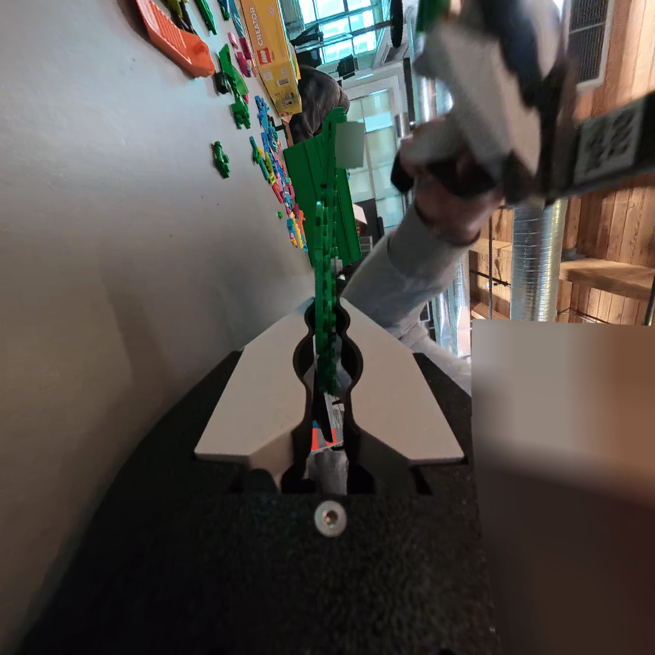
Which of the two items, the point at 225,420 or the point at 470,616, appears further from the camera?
the point at 225,420

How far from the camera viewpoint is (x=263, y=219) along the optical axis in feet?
0.921

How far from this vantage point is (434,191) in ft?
0.698

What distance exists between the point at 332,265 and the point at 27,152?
9.3 cm

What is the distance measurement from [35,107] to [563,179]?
0.262m

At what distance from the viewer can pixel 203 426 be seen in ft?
0.228

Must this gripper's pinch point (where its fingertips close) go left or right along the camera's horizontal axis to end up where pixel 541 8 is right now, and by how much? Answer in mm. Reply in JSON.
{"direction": "right", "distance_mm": 101}

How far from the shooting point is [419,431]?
6.9cm

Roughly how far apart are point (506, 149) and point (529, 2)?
2.35 inches

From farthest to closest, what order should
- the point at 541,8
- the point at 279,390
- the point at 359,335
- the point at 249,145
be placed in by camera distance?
the point at 249,145 > the point at 541,8 > the point at 359,335 > the point at 279,390

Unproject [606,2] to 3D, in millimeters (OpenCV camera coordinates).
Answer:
(1830, -2130, 1803)

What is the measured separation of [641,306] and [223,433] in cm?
380.9

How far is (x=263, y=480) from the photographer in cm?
5.8

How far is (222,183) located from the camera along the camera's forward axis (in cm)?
18.2

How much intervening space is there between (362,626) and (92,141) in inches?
5.04

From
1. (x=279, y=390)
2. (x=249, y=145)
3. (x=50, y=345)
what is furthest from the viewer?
(x=249, y=145)

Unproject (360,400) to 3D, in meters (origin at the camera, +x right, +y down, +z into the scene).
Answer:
(0.009, 0.021, 0.078)

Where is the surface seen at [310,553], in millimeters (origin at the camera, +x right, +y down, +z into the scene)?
(-3, 37, 45)

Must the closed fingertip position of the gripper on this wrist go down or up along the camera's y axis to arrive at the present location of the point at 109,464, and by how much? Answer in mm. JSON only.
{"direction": "down", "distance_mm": 47}

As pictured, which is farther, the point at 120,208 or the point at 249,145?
the point at 249,145

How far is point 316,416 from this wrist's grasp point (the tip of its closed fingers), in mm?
261

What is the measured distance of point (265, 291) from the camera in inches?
9.07

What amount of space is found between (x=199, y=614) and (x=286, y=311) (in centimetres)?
26.5

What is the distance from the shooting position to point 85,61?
84 mm

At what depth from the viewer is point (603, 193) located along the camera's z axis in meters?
2.648

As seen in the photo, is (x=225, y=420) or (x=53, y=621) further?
(x=225, y=420)

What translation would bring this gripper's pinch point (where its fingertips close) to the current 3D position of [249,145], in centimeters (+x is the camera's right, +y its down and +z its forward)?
(-8.3, -17.7, 13.8)
